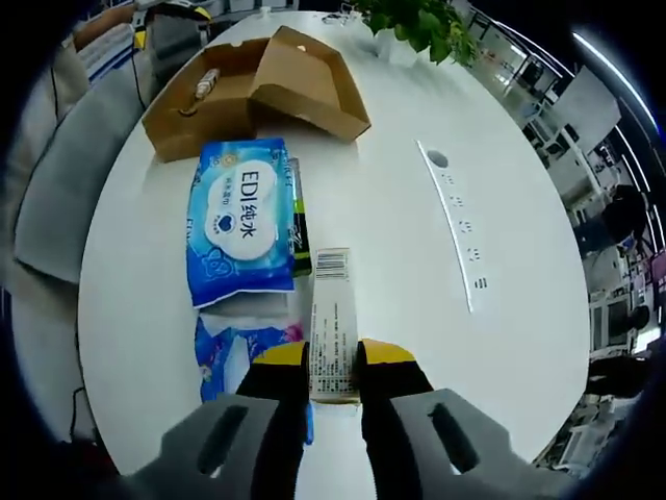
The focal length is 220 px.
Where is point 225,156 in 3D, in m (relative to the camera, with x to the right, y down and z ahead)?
(-0.123, -0.101, 0.212)

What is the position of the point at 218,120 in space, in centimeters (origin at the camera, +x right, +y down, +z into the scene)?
(-14.1, -15.3, 20.8)

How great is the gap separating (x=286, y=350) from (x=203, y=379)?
10.0cm

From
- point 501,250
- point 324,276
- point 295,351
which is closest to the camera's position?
point 295,351

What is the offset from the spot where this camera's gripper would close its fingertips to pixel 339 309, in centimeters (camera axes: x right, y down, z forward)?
(-0.8, -1.5, 0.7)

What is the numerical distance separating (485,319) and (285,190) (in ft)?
0.97

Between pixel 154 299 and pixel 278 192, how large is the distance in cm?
18.8

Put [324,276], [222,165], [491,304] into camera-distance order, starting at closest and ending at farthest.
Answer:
[324,276] → [222,165] → [491,304]

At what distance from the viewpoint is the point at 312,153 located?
0.28 metres

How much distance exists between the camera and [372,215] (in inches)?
10.14

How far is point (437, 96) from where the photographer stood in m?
0.43

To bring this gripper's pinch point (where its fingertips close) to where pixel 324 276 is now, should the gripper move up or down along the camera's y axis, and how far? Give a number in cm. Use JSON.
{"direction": "up", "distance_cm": 3.3}

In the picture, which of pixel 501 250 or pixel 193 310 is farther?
pixel 501 250

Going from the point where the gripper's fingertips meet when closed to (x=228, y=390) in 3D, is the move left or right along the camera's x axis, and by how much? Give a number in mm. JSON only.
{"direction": "left", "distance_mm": 87}

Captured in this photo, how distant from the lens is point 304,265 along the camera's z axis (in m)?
0.22

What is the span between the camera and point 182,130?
0.663 ft

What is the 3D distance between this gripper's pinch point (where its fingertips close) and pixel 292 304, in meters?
0.10

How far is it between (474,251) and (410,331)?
152mm

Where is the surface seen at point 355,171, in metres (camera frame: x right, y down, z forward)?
(0.028, -0.100, 0.279)

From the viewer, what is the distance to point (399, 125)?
339 millimetres

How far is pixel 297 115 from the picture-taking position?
0.23 metres

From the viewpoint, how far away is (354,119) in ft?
0.79

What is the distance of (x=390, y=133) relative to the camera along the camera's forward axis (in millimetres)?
324

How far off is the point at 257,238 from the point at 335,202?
0.350 ft

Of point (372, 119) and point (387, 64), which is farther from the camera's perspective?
point (387, 64)

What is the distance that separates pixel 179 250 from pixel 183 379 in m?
0.14
